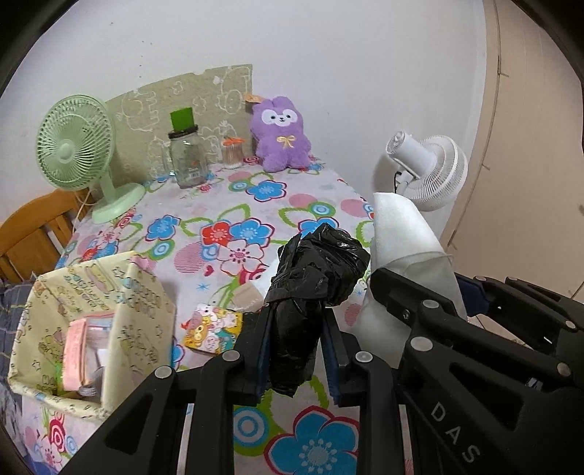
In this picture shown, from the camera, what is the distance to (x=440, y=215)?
42.40 inches

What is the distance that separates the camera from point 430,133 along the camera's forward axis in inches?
28.70

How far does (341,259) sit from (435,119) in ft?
3.224

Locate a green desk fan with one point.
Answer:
(77, 153)

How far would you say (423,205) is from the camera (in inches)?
24.97

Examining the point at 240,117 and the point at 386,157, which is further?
the point at 386,157

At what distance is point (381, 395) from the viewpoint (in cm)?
5.4

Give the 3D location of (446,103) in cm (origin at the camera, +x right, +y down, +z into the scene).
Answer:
(65.4, -65.4, 63.2)

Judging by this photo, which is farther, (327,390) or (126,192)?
(126,192)

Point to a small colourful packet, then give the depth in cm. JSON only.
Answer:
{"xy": [212, 329], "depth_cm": 20.3}

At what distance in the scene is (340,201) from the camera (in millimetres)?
419

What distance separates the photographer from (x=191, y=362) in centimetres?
19.8

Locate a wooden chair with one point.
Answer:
[33,233]

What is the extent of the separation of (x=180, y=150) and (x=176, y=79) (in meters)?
0.236

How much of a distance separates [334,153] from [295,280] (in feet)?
2.276

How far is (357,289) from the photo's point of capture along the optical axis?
26.7 centimetres

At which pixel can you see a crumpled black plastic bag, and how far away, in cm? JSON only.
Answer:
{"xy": [314, 278], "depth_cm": 11.4}

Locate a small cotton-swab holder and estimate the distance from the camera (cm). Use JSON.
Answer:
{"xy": [233, 153], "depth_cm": 51.9}

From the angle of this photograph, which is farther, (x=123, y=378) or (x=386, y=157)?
(x=386, y=157)

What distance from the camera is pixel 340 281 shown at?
0.125m

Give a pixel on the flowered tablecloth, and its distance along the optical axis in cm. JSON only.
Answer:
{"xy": [256, 197], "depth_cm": 42.9}

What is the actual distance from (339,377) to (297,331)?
0.120ft

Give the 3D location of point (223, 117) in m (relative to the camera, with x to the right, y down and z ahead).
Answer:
(-0.197, -0.382, 0.514)
